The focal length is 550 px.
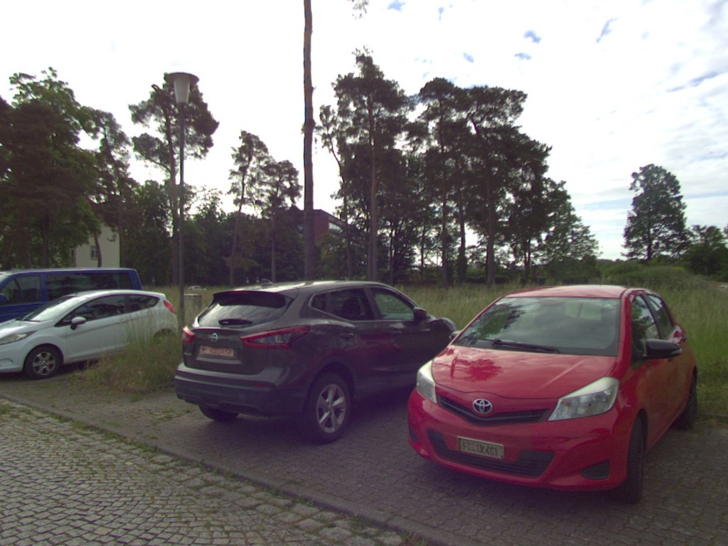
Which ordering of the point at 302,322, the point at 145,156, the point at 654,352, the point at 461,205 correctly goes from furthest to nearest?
the point at 145,156, the point at 461,205, the point at 302,322, the point at 654,352

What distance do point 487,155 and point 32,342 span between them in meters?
43.5

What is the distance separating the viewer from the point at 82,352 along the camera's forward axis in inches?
380

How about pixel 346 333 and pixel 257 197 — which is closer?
pixel 346 333

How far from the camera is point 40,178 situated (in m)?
34.5

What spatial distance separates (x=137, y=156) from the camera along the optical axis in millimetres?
59738

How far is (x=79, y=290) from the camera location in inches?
411

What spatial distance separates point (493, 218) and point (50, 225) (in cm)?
3932

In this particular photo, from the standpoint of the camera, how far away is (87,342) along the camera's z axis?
9.71 meters

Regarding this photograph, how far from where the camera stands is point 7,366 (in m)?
8.75

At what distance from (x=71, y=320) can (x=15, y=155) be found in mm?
30850

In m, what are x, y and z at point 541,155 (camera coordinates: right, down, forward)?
(14.32, -9.29, 46.40)

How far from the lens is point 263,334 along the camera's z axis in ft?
16.9

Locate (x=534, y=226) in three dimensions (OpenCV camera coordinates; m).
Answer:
(14.36, -3.85, 48.58)

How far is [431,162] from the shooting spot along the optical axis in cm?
5171

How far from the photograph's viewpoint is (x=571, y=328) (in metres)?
5.91

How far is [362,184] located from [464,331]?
160 ft

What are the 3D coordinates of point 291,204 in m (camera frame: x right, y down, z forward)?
(-9.31, -8.48, 69.37)

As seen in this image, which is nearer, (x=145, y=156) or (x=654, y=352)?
(x=654, y=352)

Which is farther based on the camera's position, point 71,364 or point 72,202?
point 72,202

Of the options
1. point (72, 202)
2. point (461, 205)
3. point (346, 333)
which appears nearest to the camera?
point (346, 333)

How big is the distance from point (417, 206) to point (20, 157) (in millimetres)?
43774

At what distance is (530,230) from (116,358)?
142 feet
